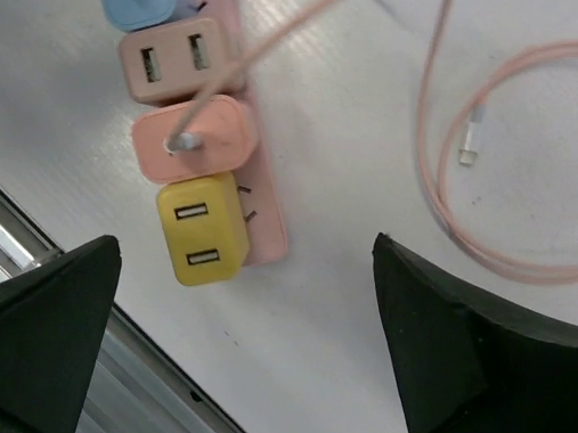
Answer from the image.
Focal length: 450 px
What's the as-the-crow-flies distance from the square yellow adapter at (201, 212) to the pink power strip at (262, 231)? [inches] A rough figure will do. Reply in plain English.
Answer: Taking depth into account, the square yellow adapter at (201, 212) and the pink power strip at (262, 231) are 2 in apart.
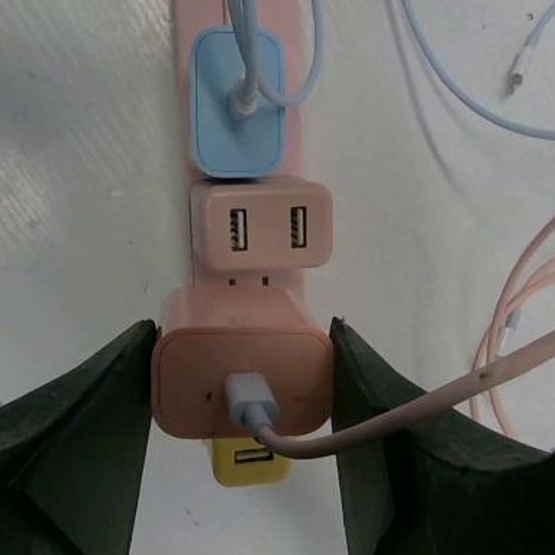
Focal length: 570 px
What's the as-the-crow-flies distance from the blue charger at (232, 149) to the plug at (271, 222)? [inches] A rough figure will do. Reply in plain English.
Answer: Taking depth into account, the blue charger at (232, 149) and the plug at (271, 222) are 1 in apart.
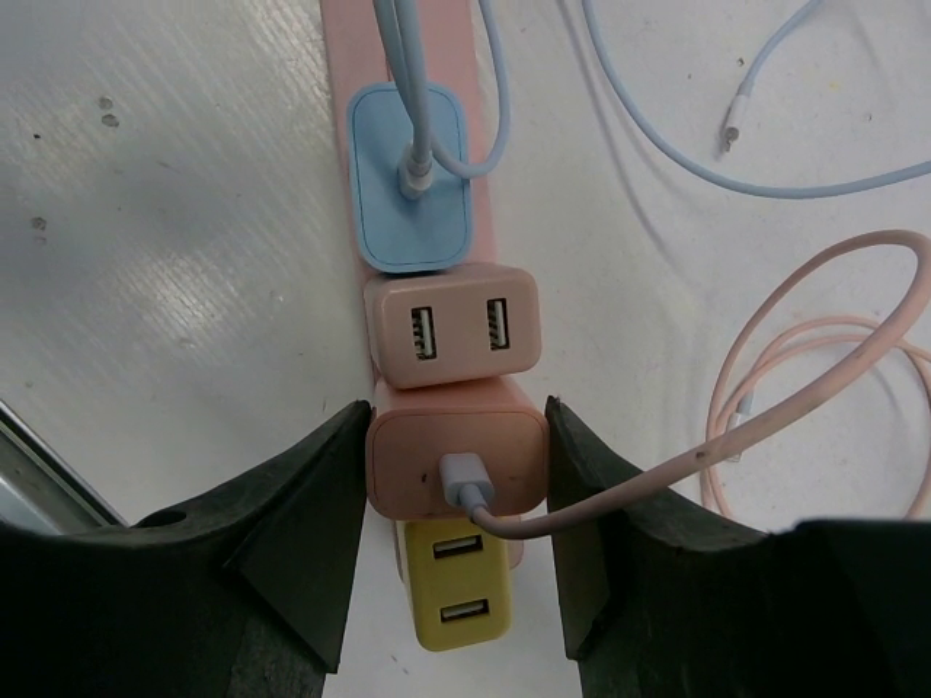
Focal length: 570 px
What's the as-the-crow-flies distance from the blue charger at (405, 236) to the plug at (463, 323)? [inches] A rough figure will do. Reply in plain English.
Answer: Taking depth into account, the blue charger at (405, 236) and the plug at (463, 323) are 1 in apart.
